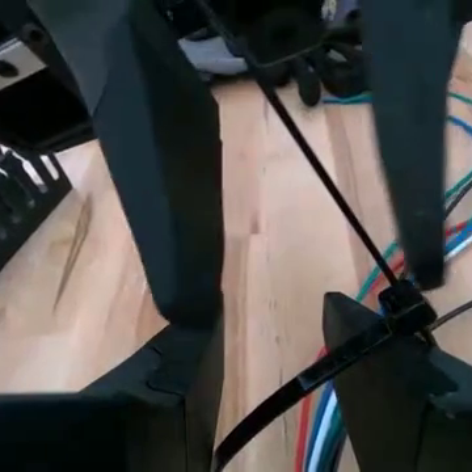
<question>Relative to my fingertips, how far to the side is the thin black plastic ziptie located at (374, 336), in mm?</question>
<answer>right: 15 mm</answer>
